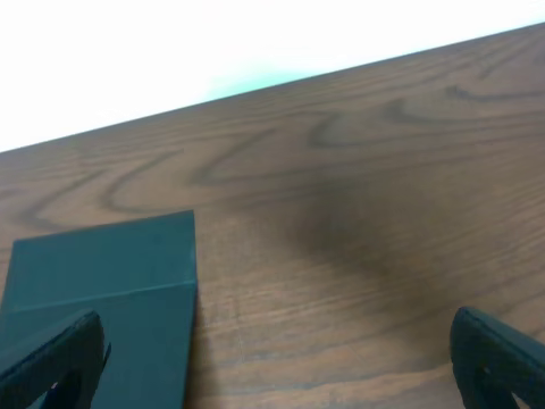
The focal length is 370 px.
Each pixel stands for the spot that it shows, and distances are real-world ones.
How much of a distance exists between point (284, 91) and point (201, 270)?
238 millimetres

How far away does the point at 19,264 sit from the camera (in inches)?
15.00

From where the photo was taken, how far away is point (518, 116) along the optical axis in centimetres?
39.7

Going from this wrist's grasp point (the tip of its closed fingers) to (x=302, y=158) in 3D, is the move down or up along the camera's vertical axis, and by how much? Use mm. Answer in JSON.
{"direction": "up", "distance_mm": 85}

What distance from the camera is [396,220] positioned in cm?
36.0

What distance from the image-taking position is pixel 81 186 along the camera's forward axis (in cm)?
41.9

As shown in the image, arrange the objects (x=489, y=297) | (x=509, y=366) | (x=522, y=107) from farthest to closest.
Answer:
(x=522, y=107), (x=489, y=297), (x=509, y=366)

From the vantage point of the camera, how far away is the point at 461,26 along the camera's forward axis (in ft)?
1.518

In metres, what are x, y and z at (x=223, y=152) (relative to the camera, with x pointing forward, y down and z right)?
(0.418, -0.059, -0.056)

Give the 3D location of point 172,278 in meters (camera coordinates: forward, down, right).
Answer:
(0.357, 0.072, -0.097)

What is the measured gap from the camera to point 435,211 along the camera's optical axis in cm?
35.9

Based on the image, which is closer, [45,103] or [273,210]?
[273,210]

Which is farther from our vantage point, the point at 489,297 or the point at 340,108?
the point at 340,108

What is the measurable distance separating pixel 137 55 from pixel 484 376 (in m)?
0.441

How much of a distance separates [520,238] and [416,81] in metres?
0.210

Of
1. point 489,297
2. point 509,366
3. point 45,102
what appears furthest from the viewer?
point 45,102

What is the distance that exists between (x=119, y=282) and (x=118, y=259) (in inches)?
0.95

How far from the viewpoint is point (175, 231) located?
0.379 meters

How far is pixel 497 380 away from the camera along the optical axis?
0.073 metres

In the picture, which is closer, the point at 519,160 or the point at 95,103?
the point at 519,160

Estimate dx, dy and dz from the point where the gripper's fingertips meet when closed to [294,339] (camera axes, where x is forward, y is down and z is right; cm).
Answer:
(22.7, 8.3, 2.0)

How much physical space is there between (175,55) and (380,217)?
293 mm

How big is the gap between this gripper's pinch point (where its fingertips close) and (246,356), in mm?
246

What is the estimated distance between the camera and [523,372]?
0.066 metres

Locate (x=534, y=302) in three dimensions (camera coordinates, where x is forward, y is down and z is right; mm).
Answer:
(313, 84, 224)

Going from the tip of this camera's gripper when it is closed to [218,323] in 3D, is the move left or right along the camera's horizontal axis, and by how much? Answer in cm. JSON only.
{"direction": "left", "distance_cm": 4.8}

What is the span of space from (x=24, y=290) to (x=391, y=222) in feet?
1.221
